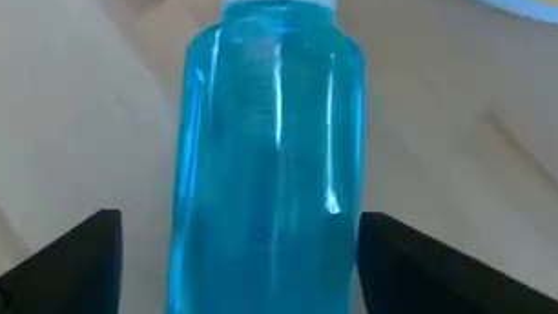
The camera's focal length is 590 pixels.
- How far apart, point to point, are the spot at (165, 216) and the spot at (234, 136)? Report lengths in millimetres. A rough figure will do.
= 31
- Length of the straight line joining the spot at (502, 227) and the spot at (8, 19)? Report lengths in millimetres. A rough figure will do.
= 115
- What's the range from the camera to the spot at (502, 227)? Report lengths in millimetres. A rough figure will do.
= 132
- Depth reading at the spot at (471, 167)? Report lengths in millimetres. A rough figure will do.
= 132
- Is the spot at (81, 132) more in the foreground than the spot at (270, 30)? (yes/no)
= no
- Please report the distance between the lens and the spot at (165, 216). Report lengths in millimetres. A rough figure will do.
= 124
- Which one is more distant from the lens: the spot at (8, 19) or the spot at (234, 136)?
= spot at (8, 19)
